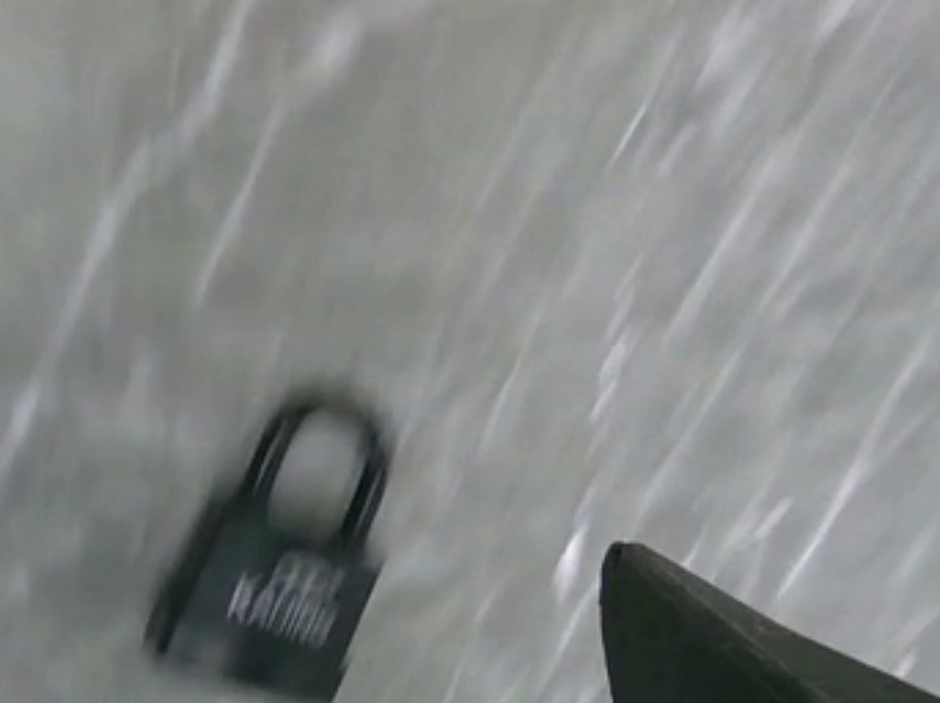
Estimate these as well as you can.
- What advance is still needed to bring the fingertips level with the black padlock? I need it in centimetres. Just the number.
= 7.1
- Looking at the image, does the black padlock sit to the right of the end effector? (yes/no)
= No
